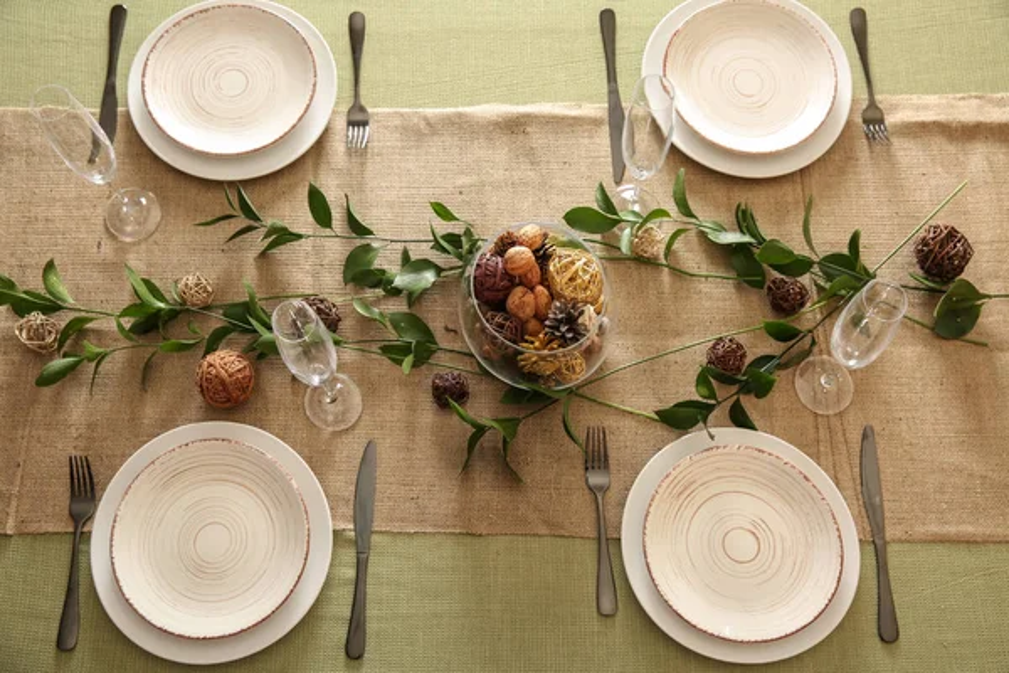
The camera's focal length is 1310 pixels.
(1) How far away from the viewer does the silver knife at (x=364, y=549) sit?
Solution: Approx. 133cm.
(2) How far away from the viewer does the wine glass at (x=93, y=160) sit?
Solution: Approx. 140cm.
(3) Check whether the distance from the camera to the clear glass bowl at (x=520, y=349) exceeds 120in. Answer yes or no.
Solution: No.
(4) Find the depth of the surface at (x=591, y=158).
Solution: Approx. 149cm.
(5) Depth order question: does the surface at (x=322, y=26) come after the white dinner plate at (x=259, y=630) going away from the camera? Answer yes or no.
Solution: Yes.
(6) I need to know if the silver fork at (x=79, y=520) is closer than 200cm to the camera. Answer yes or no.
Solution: Yes.
